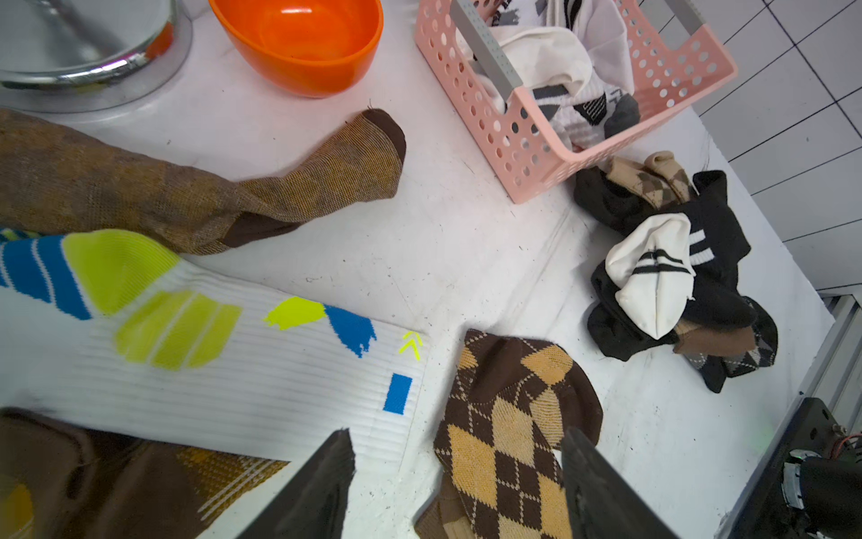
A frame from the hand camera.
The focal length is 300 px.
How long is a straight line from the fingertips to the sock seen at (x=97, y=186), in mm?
215 millimeters.
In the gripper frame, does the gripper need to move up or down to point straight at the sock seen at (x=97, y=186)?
Up.
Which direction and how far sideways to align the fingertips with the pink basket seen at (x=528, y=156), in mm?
Right 65 millimeters.
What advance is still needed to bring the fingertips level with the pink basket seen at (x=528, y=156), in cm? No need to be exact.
19 centimeters.
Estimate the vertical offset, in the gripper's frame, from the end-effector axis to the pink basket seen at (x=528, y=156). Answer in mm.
Up 56 millimeters.
